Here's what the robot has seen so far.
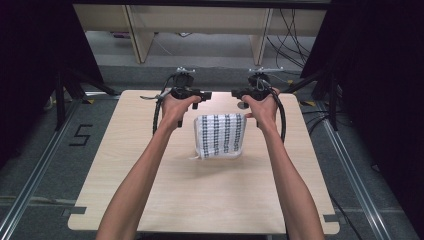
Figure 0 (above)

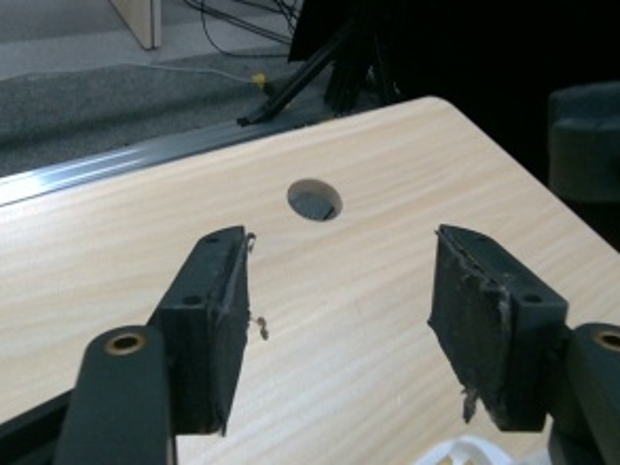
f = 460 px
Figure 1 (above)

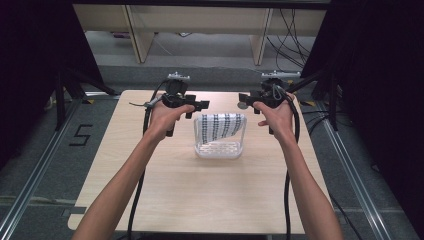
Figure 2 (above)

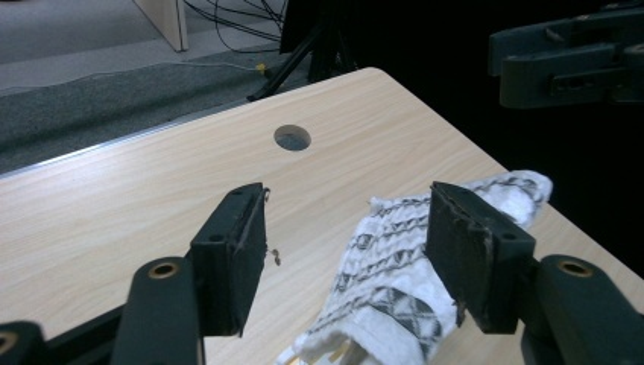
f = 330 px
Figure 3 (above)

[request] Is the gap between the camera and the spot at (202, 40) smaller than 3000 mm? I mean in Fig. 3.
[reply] yes
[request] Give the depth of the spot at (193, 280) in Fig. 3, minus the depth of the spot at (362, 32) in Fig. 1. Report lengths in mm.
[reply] -1214 mm
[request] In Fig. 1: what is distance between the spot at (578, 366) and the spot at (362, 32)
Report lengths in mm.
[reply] 1352 mm
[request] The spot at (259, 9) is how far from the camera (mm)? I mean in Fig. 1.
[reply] 1809 mm
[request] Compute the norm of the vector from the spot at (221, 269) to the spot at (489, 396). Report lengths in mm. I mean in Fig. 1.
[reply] 51 mm
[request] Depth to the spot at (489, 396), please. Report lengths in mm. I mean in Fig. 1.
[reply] 78 mm
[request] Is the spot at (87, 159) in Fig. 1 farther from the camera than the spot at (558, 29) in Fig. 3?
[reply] yes
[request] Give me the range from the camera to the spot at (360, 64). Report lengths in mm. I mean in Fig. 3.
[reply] 1382 mm
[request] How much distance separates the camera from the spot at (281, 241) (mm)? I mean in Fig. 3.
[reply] 336 mm
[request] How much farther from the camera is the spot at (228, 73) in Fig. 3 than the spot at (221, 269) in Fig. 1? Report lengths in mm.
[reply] 1390 mm
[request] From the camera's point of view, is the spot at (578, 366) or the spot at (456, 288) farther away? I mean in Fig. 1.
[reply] the spot at (456, 288)
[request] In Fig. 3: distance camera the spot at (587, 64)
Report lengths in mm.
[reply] 141 mm
